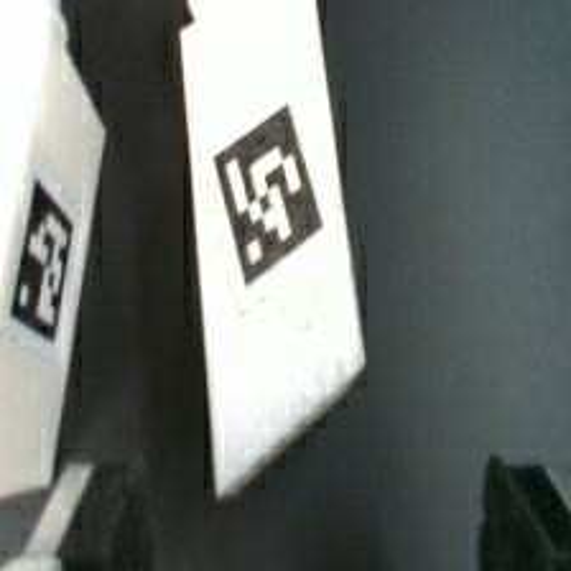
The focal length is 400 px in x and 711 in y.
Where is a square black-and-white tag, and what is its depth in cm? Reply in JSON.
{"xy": [271, 200], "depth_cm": 9.3}
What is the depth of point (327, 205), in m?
0.093
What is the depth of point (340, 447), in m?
0.119
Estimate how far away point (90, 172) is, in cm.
12.5
